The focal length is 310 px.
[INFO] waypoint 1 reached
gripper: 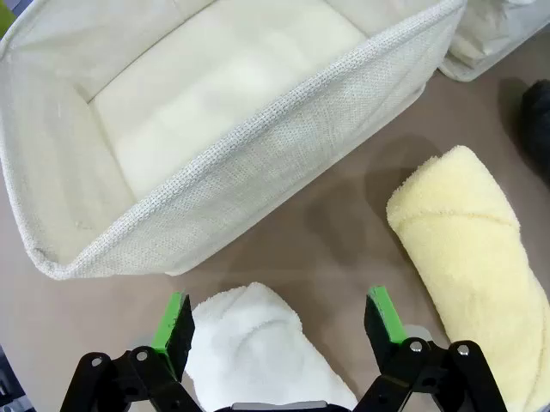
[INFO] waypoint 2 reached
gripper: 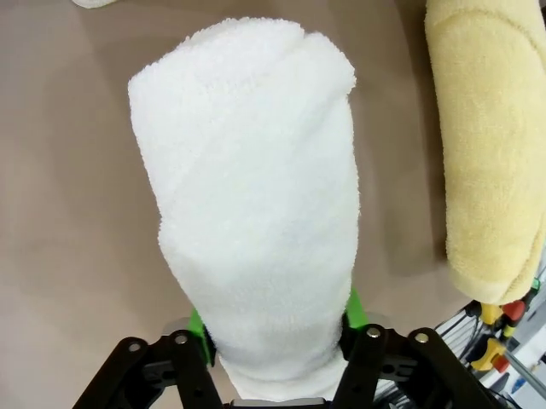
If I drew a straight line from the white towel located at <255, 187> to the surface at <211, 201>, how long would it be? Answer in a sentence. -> The distance of the white towel located at <255, 187> from the surface at <211, 201> is about 1.3 cm.
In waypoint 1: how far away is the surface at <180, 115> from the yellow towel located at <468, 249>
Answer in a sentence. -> The yellow towel located at <468, 249> and the surface at <180, 115> are 25.4 cm apart.
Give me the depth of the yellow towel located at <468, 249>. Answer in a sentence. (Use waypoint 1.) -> Relative to the camera, the yellow towel located at <468, 249> sits at a depth of 15.9 cm.
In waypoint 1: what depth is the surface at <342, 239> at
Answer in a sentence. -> The surface at <342, 239> has a depth from the camera of 23.7 cm.
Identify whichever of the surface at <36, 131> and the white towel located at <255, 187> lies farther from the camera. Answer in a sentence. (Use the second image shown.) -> When the surface at <36, 131> and the white towel located at <255, 187> are compared by camera distance, the farther is the surface at <36, 131>.
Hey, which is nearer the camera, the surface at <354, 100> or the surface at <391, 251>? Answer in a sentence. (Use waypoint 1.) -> Weighing the surface at <354, 100> against the surface at <391, 251> for camera distance, the nearer is the surface at <354, 100>.
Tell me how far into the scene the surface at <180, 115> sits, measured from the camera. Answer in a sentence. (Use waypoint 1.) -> The camera is separated from the surface at <180, 115> by 26.6 cm.
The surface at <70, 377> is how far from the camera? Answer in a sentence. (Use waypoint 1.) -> Measured from the camera, the surface at <70, 377> is 25.6 cm away.
